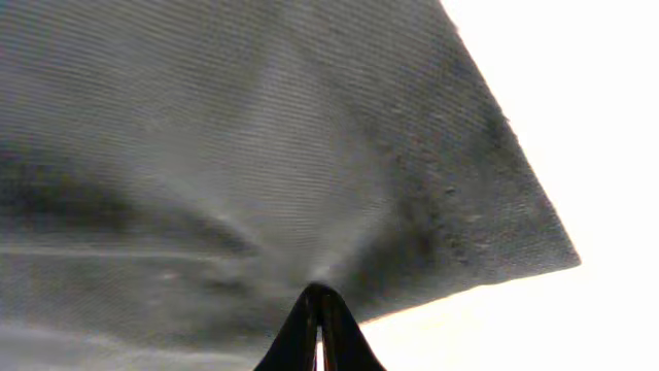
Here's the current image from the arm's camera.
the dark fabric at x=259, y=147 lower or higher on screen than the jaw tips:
higher
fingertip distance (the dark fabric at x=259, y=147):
1.9 in
